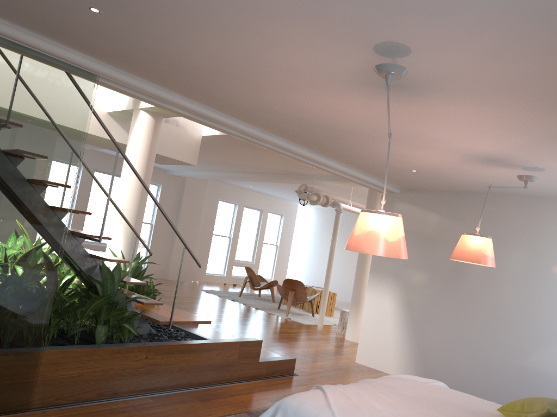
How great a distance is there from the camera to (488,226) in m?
5.52

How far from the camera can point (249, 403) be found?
13.2 ft

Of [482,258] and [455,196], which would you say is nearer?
[482,258]

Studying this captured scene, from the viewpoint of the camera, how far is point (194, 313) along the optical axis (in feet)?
26.1

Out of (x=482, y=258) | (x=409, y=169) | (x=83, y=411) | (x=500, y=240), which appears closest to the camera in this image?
(x=83, y=411)

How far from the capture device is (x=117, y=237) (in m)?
5.23

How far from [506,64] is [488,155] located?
1.78 meters

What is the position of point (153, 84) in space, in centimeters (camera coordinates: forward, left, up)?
(352, 91, 91)

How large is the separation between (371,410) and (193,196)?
10543 millimetres

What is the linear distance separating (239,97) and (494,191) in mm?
3400

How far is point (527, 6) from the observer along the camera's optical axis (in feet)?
5.71

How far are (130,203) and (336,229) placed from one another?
13.8 feet

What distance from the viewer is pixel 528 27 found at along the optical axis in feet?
6.18

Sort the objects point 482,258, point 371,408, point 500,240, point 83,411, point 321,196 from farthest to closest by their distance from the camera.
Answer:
point 321,196
point 500,240
point 482,258
point 83,411
point 371,408

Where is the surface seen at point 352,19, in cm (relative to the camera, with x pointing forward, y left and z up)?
(205, -32, 81)

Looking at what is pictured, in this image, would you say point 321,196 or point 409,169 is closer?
point 409,169

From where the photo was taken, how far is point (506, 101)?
268 cm

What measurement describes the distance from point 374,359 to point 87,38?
5033 millimetres

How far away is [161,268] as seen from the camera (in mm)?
12220

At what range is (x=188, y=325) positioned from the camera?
17.4 feet

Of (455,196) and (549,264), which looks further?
(455,196)

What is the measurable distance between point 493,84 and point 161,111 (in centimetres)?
370

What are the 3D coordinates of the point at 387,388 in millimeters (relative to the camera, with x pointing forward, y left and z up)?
(3041, -684, -1137)
